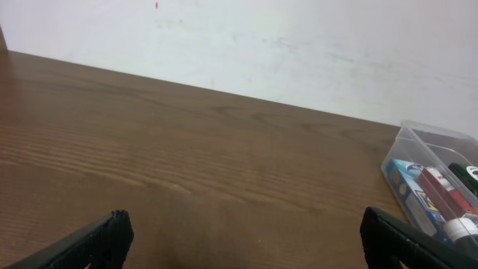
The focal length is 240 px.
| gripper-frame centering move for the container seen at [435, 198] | right by 27.4 cm, down by 15.6 cm |
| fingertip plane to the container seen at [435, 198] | 19.4 cm |
